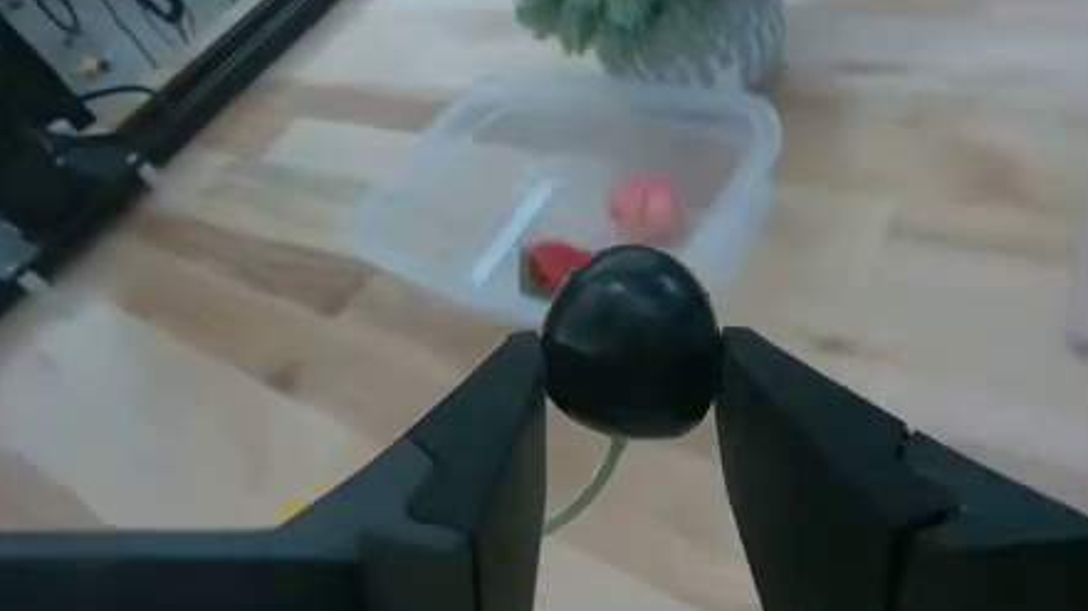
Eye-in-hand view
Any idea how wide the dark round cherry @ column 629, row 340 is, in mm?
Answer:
Something like 23 millimetres.
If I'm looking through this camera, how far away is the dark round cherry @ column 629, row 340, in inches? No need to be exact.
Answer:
Somewhere near 4 inches.
